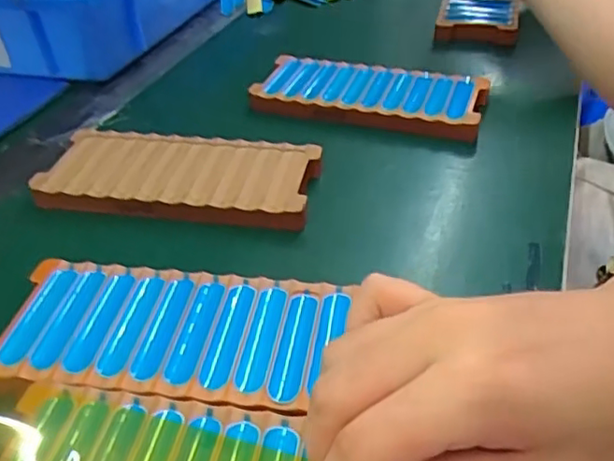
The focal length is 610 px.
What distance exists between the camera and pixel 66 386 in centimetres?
26.4

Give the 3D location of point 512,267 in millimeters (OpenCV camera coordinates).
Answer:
(113, 20, 334)

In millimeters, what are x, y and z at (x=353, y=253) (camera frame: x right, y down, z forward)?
(28, 14, 362)

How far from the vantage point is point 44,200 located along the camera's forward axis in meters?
0.39

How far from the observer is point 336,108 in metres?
0.45

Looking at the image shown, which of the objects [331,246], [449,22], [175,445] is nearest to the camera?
[175,445]

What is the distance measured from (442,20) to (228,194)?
33.2 cm

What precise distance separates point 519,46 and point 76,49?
1.307 ft

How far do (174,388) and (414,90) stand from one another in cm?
32.5

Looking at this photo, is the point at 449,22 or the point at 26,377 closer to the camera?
the point at 26,377

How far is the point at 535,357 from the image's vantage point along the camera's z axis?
0.18m

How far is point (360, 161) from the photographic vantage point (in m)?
0.42

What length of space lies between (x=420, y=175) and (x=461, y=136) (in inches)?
2.25

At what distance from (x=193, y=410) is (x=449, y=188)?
0.22 metres

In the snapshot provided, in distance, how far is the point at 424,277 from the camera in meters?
0.34

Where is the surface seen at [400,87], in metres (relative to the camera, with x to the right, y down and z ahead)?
(0.075, -0.115, 0.489)

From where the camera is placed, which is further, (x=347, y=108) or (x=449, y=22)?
(x=449, y=22)

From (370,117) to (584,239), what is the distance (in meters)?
0.27

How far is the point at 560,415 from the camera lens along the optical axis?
17.7 cm

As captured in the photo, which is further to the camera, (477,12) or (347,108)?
(477,12)

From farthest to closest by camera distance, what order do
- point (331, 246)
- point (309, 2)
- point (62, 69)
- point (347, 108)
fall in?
1. point (309, 2)
2. point (62, 69)
3. point (347, 108)
4. point (331, 246)

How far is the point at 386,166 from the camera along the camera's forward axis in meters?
0.42

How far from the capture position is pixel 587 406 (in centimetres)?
17.8
